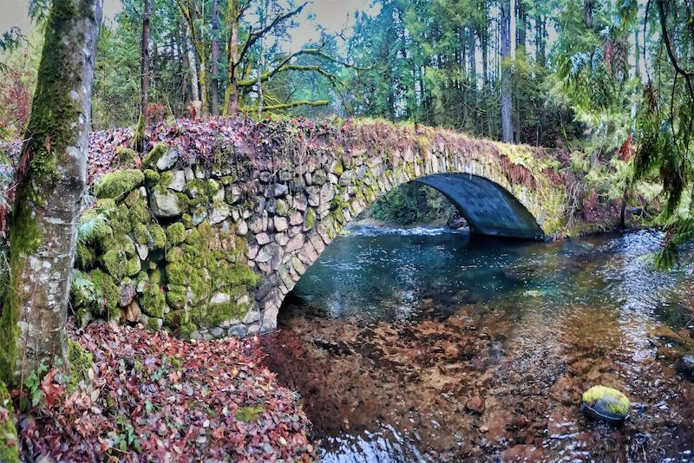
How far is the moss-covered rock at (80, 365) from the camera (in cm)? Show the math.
Edge pixels: (72, 339), (72, 391)
Actual span ~ 32.1 cm
Apparent span = 391 - 339 = 52 px
Focal length ~ 400 px
Distance = focal length * actual span / apparent span = 400 * 32.1 / 52 = 246.9 cm
